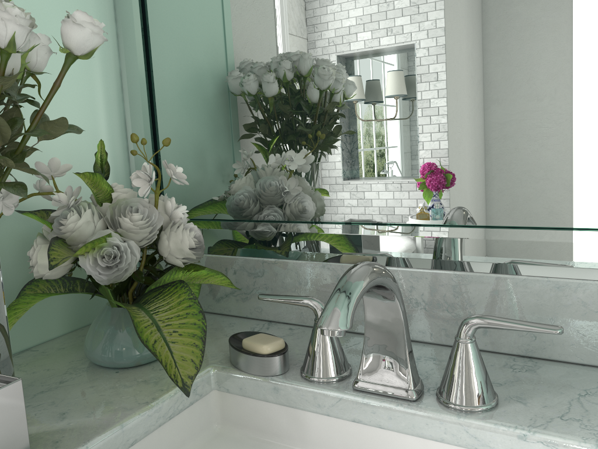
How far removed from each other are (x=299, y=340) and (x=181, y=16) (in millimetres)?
717

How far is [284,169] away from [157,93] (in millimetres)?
371

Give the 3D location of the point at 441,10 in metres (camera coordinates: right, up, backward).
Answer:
(0.23, 0.31, -0.84)

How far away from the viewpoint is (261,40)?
1.02 meters

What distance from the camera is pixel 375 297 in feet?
2.40

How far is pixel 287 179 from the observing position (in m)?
1.03

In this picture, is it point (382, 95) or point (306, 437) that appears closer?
point (306, 437)

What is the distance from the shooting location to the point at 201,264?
45.3 inches

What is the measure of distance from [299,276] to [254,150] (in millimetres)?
272

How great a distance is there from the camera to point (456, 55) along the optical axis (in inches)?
33.1

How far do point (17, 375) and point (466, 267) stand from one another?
785 millimetres

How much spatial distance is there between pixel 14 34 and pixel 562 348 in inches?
35.0

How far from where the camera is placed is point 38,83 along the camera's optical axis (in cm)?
83

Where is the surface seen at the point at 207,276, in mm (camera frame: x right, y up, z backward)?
(-168, -135, -952)

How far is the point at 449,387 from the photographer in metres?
0.70

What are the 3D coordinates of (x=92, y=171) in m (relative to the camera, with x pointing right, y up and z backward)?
(-0.45, 0.07, -1.14)

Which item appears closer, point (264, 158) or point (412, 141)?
point (412, 141)

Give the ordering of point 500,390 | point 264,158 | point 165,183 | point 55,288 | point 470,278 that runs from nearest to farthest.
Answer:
point 500,390 < point 470,278 < point 55,288 < point 264,158 < point 165,183

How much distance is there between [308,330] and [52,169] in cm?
56

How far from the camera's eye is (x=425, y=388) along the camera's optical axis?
2.47 feet

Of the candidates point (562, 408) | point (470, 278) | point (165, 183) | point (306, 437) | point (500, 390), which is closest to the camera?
point (562, 408)

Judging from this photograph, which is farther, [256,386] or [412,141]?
[412,141]

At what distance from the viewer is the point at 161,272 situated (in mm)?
964
